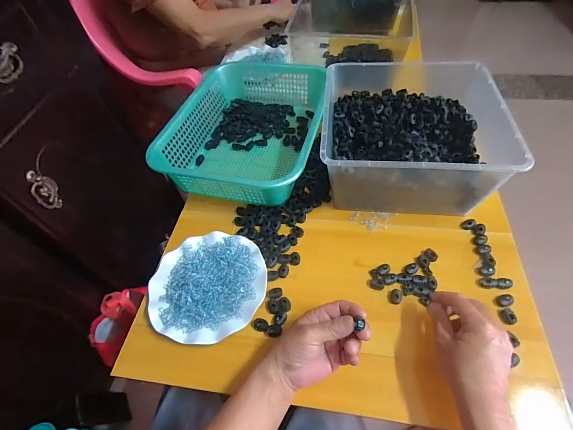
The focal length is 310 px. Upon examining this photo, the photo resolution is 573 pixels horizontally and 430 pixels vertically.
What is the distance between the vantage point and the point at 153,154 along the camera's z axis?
0.569 metres

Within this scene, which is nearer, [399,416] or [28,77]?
[399,416]

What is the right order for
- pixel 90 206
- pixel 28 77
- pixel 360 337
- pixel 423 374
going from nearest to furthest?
pixel 360 337
pixel 423 374
pixel 28 77
pixel 90 206

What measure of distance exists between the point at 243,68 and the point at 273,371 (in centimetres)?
68.8

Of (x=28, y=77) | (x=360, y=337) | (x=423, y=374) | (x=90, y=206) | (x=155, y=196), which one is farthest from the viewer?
(x=155, y=196)

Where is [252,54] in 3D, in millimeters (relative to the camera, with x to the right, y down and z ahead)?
(-103, -477, 922)

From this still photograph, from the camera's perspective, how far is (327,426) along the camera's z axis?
0.445 metres

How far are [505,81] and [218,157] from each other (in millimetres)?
1643

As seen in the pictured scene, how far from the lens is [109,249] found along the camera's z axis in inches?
31.55

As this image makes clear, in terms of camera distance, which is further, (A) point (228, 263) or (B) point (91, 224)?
(B) point (91, 224)

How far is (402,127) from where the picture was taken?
2.011ft

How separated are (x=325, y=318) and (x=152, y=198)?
2.319 ft

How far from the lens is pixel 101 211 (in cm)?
76.5

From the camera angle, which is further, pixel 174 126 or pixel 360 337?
pixel 174 126

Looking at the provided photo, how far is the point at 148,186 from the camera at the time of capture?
2.970ft

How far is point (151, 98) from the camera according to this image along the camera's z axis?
4.150 ft

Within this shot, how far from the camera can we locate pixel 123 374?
44.5 centimetres

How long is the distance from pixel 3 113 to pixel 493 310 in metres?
0.821

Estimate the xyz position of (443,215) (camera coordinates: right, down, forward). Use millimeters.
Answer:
(280, 1, 551)

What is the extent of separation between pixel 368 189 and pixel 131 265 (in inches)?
27.38

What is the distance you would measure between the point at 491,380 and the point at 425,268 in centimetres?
19.0

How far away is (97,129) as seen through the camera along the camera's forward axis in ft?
2.375

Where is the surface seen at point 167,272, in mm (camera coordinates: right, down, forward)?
(-196, 94, 508)
